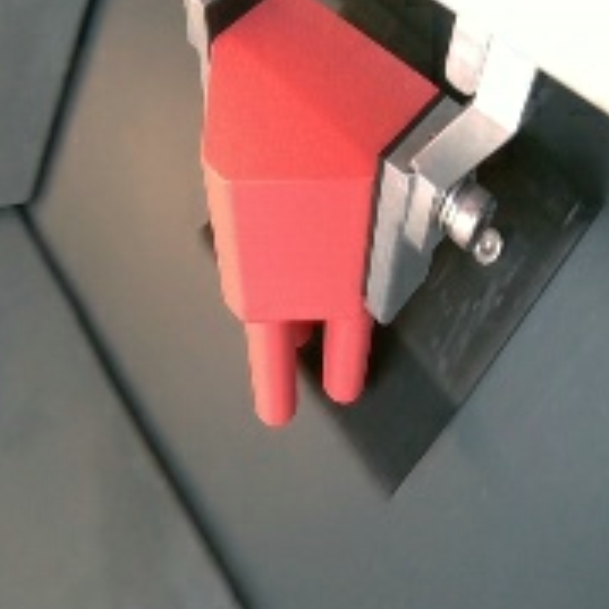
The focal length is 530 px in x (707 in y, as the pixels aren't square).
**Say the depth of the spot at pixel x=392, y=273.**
About 121 millimeters

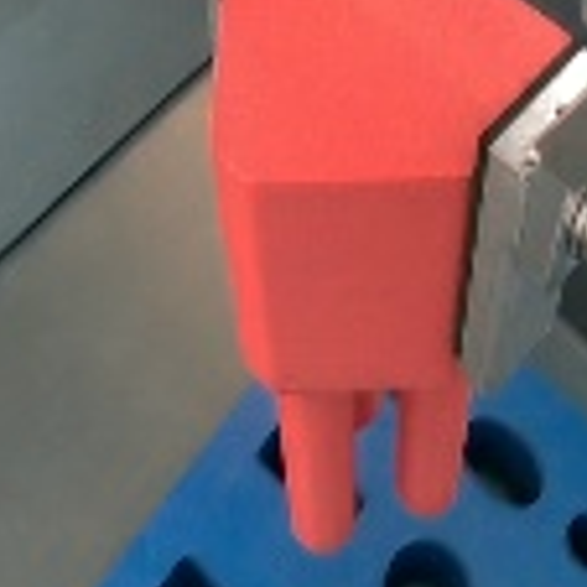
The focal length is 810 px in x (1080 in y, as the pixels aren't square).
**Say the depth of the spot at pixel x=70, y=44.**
About 548 millimeters

